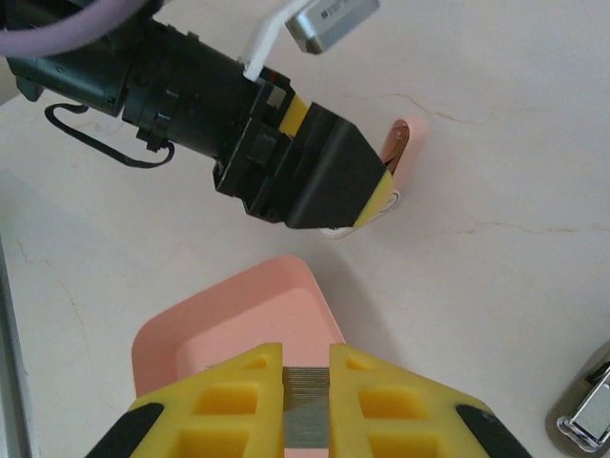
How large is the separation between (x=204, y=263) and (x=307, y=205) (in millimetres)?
161

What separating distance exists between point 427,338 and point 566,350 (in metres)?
0.080

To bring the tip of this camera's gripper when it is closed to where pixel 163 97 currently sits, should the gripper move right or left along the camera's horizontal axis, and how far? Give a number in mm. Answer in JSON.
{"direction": "left", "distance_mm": 68}

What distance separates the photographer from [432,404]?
64mm

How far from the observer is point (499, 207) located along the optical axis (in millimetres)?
278

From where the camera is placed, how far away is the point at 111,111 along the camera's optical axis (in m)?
0.182

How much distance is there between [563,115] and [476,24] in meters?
0.144

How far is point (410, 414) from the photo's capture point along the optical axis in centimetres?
7.0

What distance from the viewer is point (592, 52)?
0.327 metres

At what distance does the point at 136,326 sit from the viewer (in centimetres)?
29.8

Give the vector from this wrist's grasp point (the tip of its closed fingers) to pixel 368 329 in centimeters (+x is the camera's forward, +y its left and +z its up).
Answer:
(16.3, -4.3, -3.5)

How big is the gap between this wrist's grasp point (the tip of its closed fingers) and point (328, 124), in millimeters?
114

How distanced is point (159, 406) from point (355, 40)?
0.431m

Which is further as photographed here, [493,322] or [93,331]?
[93,331]

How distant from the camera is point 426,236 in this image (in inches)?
11.05

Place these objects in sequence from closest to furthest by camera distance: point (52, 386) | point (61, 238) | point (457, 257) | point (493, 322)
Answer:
point (493, 322) → point (457, 257) → point (52, 386) → point (61, 238)

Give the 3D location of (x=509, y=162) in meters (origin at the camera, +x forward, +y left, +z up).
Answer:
(0.294, -0.163, 0.052)

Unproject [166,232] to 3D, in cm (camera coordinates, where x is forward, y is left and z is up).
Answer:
(34.1, 12.5, -0.3)

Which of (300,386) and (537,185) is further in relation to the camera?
(537,185)

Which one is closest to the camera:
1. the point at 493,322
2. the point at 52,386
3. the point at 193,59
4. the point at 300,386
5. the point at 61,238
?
the point at 300,386

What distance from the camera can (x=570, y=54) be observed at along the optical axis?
1.088 ft

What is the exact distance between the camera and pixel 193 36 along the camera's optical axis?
0.618ft

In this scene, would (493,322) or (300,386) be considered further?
(493,322)

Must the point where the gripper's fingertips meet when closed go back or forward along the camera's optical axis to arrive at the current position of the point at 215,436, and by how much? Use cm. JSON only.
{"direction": "back", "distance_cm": 3.5}

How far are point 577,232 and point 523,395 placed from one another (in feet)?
0.389

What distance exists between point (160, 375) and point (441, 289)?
20.4 centimetres

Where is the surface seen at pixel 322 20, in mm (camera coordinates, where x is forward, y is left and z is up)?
(185, -10, 104)
